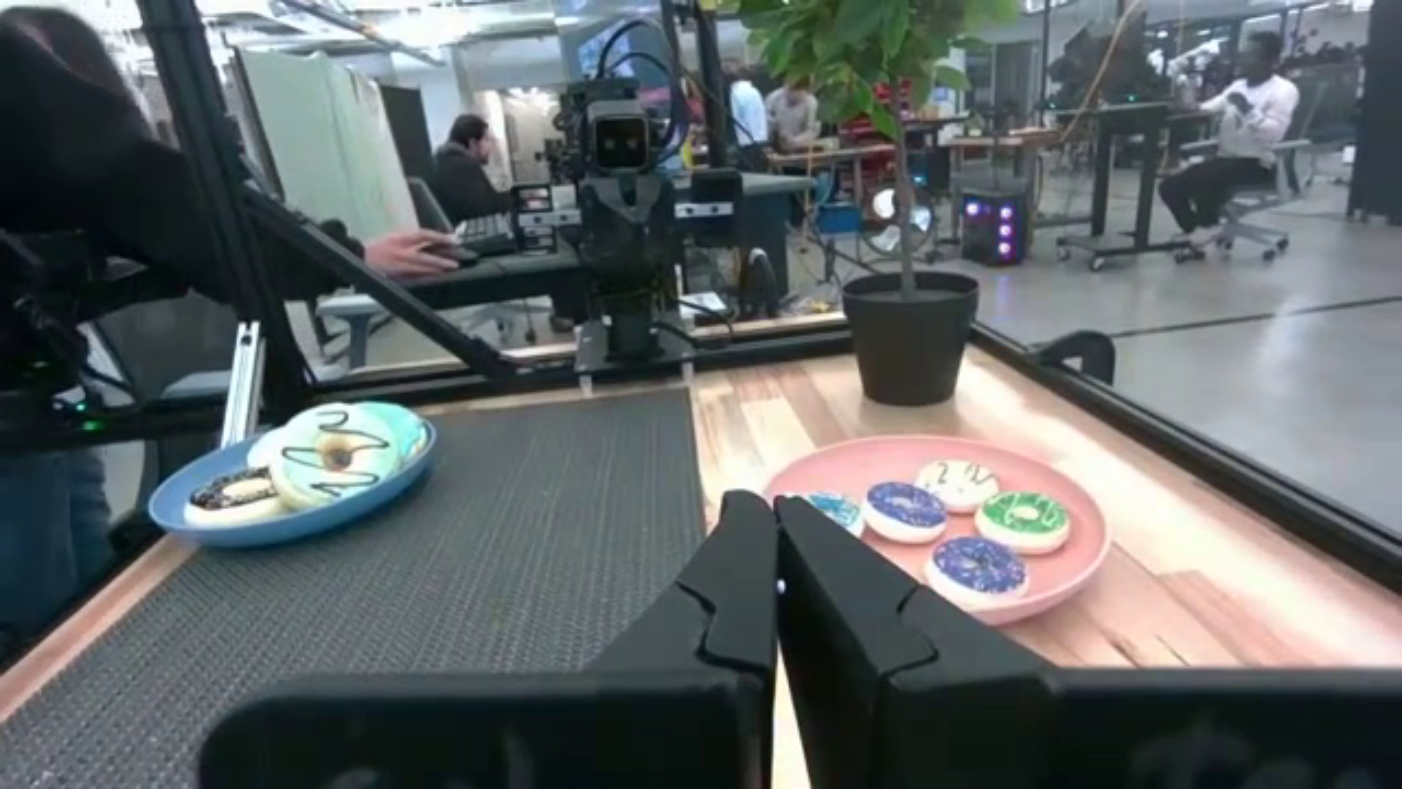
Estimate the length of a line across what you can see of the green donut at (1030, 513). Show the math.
Real size ≈ 4.6 cm
Edge pixels: (982, 512), (1067, 512)
Apparent size = 1067 - 982 = 85 px
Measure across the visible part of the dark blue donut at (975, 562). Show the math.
Real size ≈ 4.4 cm
Edge pixels: (938, 548), (1024, 582)
Apparent size = √((1024 - 938)² + (582 - 548)²) = 92 px
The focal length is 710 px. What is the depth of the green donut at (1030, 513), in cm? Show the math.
Distance = focal length × real size / apparent size = 710 × 4.6 / 85 = 38.4 cm
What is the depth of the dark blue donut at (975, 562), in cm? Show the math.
Distance = focal length × real size / apparent size = 710 × 4.4 / 92 = 34.0 cm
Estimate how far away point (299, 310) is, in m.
0.731
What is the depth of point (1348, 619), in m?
0.331
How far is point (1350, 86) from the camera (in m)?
3.606
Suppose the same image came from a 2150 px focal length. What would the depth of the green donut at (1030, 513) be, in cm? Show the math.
Distance = focal length × real size / apparent size = 2150 × 4.6 / 85 = 116.4 cm
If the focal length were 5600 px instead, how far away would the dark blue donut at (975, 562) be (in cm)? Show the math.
Distance = focal length × real size / apparent size = 5600 × 4.4 / 92 = 267.8 cm
